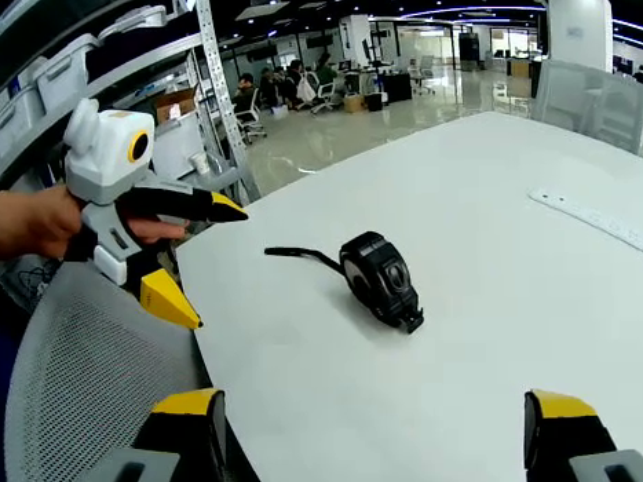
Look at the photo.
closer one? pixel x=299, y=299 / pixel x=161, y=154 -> pixel x=299, y=299
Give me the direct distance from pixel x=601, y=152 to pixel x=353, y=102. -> 444.4 cm
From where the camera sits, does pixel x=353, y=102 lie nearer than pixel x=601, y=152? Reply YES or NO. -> NO
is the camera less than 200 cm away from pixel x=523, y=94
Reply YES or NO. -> NO
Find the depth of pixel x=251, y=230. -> 55.2 cm
